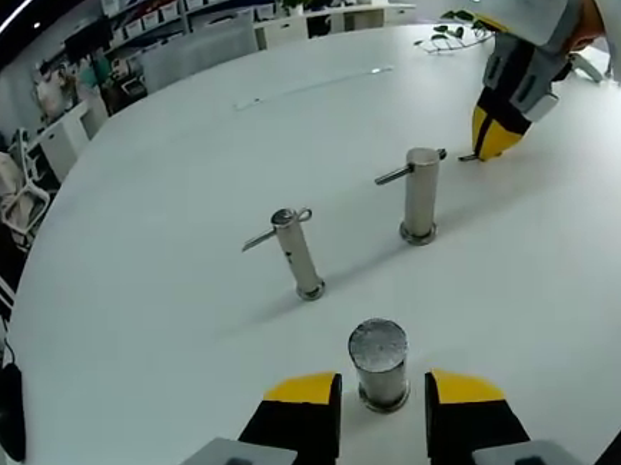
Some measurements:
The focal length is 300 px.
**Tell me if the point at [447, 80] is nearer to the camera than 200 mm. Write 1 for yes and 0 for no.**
0

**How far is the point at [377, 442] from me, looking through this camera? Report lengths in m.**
I'd say 0.118 m.

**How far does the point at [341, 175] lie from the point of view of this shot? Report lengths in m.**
I'd say 0.273 m.

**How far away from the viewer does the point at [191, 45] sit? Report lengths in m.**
About 0.873 m from the camera.

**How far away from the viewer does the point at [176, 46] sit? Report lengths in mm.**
The camera is 864 mm from the point at [176, 46].

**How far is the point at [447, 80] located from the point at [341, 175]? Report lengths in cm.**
I'd say 32.1 cm.

